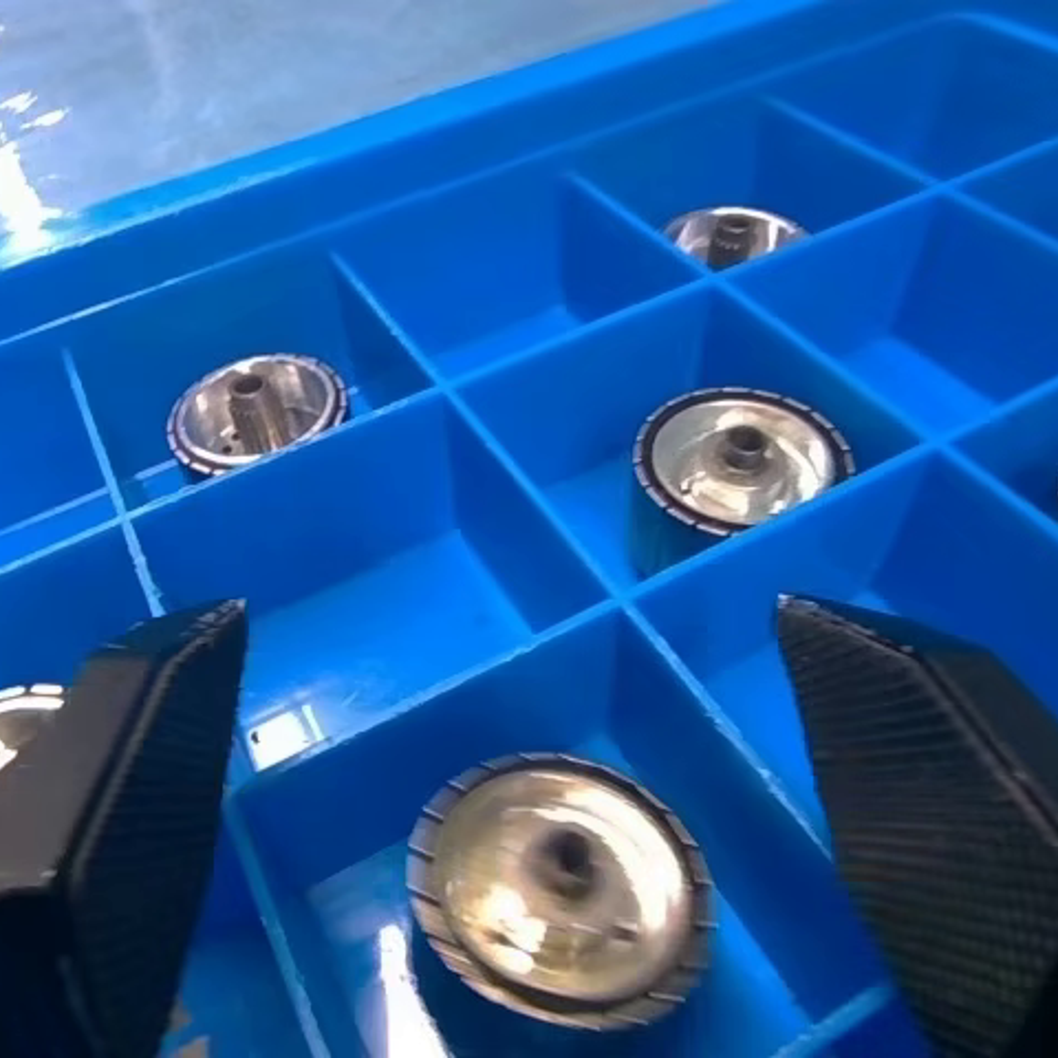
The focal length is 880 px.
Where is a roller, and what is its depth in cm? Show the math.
Position in the image: (558, 889)
Endpoints: (414, 838), (707, 941)
Size in the image = sqrt((707 - 414)^2 + (941 - 838)^2) = 311 px
Physical size: about 3.8 cm
Depth = focal length * physical size / size in the image = 880 * 3.8 / 311 = 10.8 cm
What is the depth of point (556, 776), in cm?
11.9
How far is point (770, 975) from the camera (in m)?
0.12
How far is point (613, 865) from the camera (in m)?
0.11
